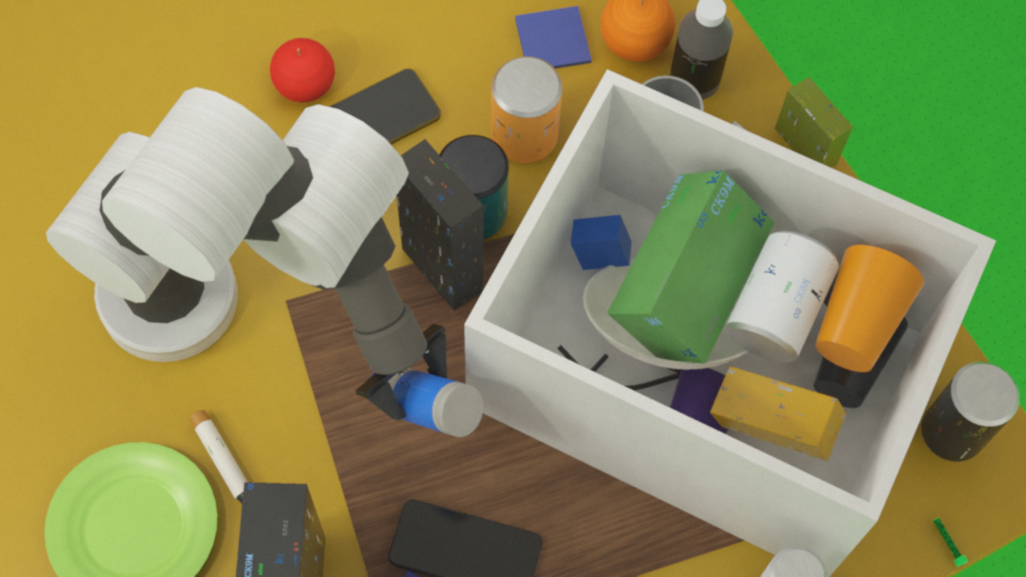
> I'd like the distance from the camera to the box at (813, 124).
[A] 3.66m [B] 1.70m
B
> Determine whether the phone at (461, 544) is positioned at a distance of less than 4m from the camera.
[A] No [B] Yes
B
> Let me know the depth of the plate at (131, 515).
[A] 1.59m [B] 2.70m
A
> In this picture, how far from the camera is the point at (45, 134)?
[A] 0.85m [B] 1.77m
B
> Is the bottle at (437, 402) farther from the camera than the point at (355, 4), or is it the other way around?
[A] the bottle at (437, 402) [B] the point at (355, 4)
B
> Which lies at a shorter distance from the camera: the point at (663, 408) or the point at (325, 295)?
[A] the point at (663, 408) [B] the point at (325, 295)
A
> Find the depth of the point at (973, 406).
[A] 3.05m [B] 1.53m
B
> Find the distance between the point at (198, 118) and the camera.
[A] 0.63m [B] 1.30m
B
